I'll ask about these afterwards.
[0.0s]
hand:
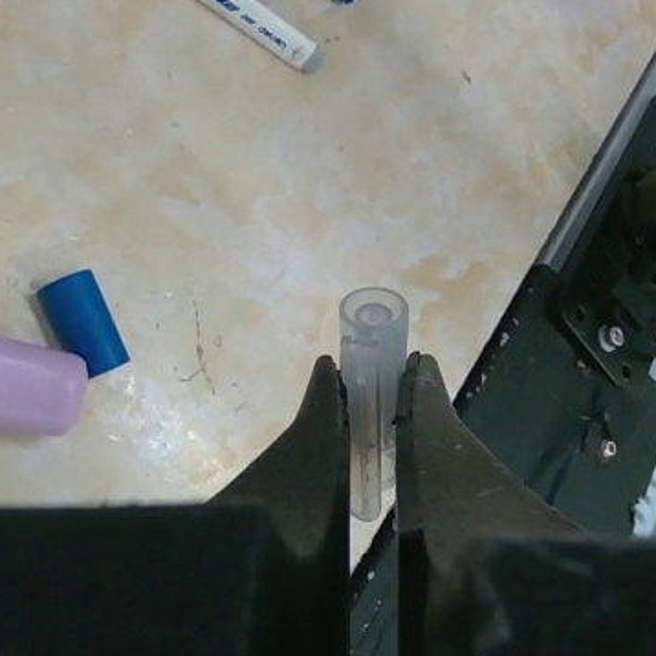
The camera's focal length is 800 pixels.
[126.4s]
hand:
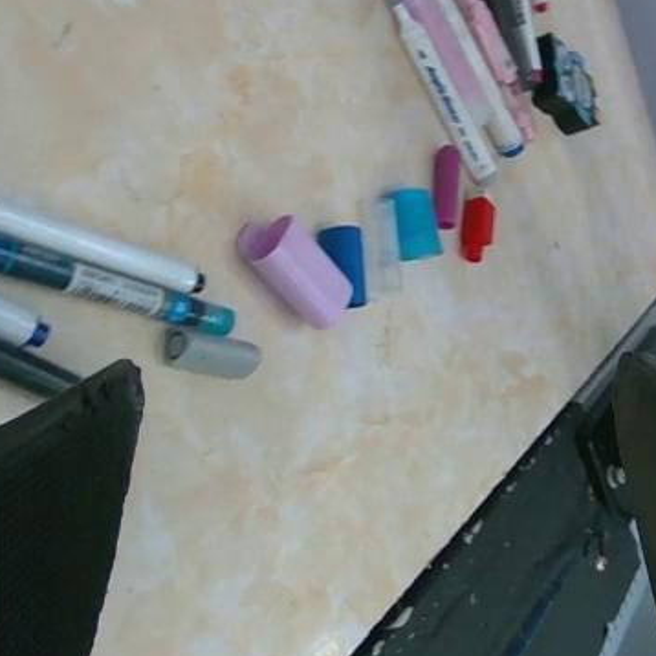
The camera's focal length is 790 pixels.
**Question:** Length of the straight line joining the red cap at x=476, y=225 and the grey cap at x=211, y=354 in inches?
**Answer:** 7.5 in.

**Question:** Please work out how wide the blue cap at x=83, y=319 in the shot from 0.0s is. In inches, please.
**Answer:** 0.7 in.

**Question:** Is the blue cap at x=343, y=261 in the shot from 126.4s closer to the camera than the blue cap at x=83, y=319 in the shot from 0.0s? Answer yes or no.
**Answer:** No.

